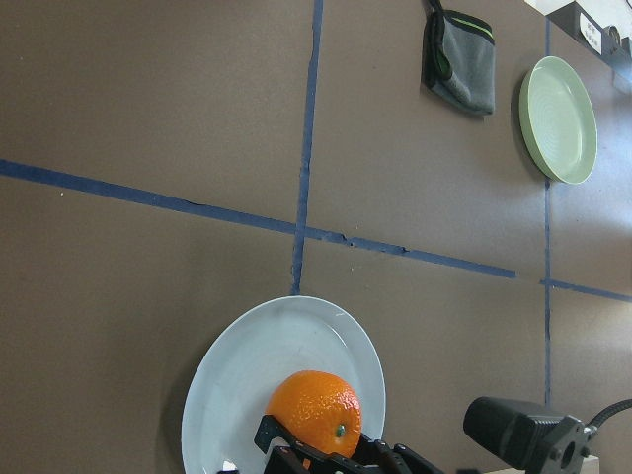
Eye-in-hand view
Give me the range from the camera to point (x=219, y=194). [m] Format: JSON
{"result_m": 0.372}
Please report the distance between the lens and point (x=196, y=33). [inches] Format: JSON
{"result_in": 14.7}
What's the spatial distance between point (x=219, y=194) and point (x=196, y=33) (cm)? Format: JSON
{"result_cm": 13.3}
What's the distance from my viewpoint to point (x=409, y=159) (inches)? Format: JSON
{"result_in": 19.7}
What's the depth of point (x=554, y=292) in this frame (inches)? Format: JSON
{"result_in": 25.2}
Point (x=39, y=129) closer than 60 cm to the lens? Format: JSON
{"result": true}
